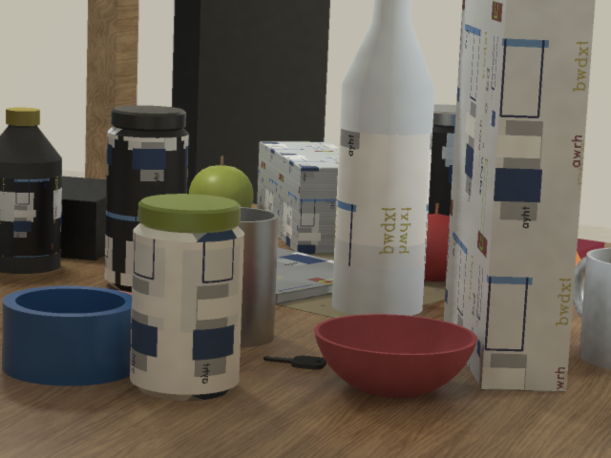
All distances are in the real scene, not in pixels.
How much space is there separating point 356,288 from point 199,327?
28.7 centimetres

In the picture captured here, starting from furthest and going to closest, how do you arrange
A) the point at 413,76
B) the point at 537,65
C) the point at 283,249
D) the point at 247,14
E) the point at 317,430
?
the point at 247,14, the point at 283,249, the point at 413,76, the point at 537,65, the point at 317,430

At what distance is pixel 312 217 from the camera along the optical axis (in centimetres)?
153.9

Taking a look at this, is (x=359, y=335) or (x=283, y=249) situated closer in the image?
(x=359, y=335)

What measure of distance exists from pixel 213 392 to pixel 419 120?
1.106ft

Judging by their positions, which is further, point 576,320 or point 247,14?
point 247,14

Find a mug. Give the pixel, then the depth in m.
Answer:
[594, 306], 1.180 m

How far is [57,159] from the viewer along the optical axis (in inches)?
55.69

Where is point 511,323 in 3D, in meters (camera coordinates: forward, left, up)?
(1.098, -0.141, -0.065)

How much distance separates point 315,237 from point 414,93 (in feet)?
0.998

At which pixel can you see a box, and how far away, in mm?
(300, 192), 1531 mm

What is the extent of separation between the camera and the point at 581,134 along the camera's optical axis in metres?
1.076

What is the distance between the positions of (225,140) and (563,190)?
1.514 meters

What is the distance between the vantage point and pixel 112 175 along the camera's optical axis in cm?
134.4

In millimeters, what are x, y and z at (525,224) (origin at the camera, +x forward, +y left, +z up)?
(1086, -150, 3)

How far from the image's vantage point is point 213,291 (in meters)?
1.038

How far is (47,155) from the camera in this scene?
1.406 metres

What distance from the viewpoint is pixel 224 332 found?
104.9cm

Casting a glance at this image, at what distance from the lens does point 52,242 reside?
4.662ft
